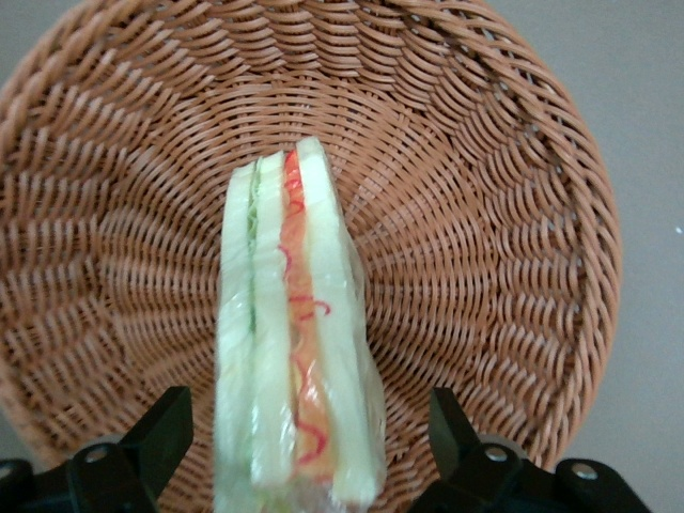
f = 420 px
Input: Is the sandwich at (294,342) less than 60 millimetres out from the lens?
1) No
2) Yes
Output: 1
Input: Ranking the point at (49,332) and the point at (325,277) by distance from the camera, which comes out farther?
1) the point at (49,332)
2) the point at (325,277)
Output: 1
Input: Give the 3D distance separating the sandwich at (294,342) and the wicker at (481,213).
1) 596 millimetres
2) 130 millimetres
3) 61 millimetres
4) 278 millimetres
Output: 2
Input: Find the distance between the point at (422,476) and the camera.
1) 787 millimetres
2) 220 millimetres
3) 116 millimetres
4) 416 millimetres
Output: 2
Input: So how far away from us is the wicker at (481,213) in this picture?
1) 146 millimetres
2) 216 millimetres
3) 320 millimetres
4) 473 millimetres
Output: 2
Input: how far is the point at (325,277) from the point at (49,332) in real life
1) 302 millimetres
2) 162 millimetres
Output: 2
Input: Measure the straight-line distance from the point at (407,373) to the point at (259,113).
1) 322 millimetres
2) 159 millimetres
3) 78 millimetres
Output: 2
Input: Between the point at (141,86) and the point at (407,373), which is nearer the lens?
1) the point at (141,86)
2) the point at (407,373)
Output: 1
